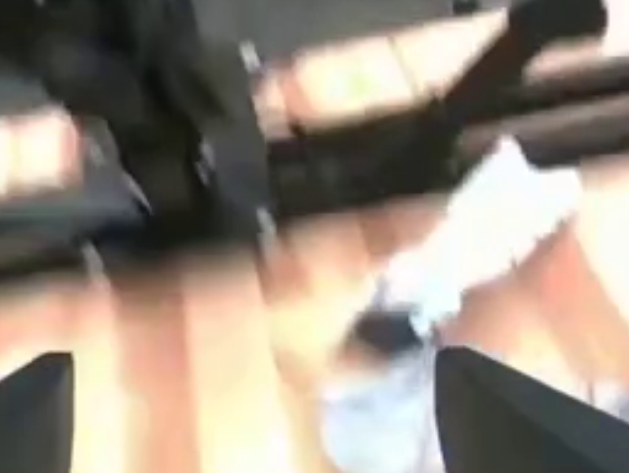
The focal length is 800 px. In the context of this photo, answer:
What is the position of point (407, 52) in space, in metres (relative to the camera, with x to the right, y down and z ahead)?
(0.068, -0.138, 0.620)

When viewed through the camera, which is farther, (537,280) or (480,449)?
(537,280)

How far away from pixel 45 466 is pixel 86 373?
1.206 ft

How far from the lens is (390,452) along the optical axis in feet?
1.249

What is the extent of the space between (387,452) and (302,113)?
274mm

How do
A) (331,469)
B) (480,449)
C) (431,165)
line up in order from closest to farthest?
(480,449), (331,469), (431,165)

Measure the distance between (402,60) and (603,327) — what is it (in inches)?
10.77

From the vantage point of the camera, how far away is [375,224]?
0.496 metres

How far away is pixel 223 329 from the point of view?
44.7 centimetres

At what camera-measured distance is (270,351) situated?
43.2 cm

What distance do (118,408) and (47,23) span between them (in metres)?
0.203

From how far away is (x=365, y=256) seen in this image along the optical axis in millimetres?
477

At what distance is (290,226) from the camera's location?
502 millimetres

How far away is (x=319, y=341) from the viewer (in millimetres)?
434

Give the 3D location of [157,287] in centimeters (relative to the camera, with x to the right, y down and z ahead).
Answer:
(-9.6, 3.2, 47.7)

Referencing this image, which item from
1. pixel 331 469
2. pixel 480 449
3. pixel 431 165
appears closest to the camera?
pixel 480 449

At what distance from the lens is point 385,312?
0.409 metres

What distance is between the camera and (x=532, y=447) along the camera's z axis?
0.086 meters

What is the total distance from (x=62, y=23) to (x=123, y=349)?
19.1 centimetres

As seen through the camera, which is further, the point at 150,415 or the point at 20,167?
the point at 20,167

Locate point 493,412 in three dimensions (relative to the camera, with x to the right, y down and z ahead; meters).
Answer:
(0.020, 0.020, 0.093)

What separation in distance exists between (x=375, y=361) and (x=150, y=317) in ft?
0.440
